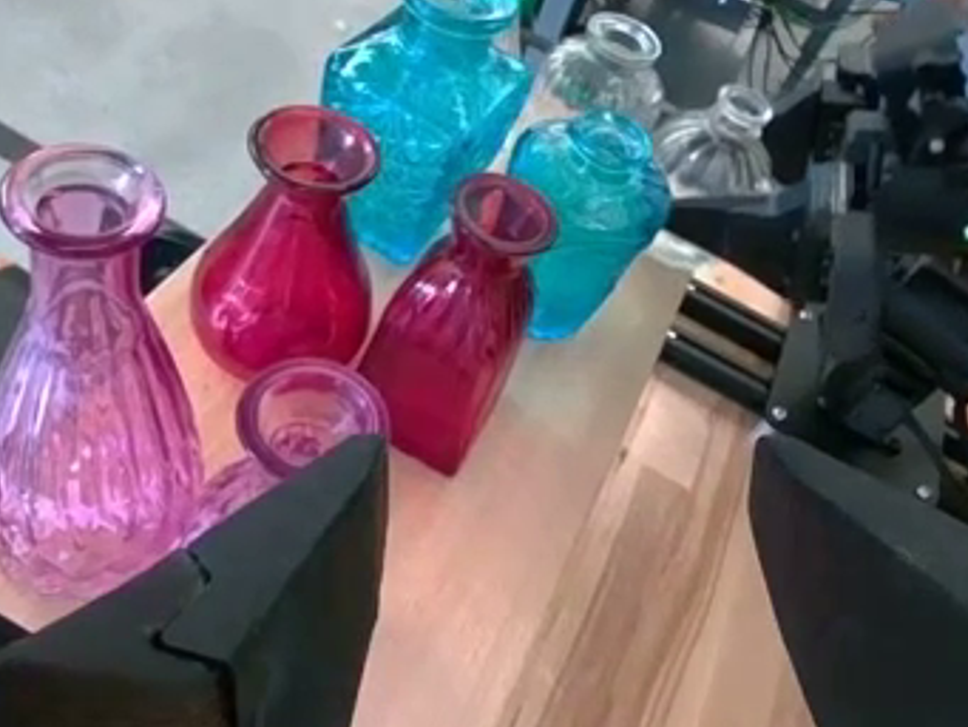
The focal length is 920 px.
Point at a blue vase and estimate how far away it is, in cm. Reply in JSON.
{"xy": [421, 80], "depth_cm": 35.2}
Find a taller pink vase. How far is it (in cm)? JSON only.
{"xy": [282, 296], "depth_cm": 32.7}
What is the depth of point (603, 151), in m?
0.363
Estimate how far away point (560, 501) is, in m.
0.364
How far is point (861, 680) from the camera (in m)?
0.082
